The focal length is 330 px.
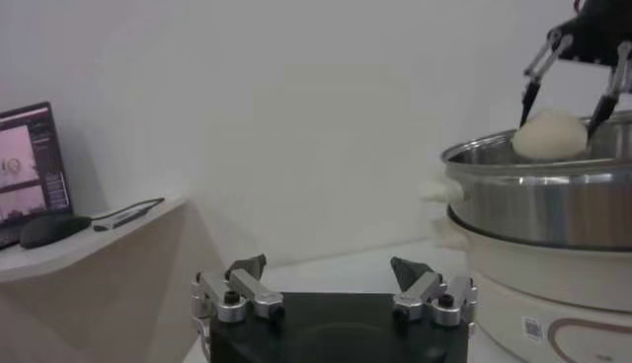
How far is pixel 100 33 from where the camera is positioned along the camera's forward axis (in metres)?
0.69

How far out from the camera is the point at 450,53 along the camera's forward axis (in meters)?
0.64

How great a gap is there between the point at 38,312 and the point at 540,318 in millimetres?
1088

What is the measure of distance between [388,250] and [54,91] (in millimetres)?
822

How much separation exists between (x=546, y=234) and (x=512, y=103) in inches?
17.90

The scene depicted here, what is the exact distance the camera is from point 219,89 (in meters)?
0.69

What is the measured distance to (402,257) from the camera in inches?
25.06

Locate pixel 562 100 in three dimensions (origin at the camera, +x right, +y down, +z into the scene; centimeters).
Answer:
(47.8, -16.1, 62.7)

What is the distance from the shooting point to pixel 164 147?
2.368ft

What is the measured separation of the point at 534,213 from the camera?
0.28 meters

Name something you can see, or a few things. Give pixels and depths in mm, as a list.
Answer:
- bun (549, 135): 383 mm
- steel wall (537, 203): 276 mm

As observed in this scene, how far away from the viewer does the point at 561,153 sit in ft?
1.25

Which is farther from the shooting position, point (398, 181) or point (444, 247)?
point (398, 181)

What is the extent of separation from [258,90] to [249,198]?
23.5cm

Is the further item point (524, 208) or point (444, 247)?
point (444, 247)

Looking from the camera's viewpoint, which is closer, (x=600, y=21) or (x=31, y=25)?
(x=600, y=21)

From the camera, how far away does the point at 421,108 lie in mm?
658

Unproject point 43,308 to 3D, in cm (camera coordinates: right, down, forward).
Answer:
(-70.1, 32.1, 82.4)
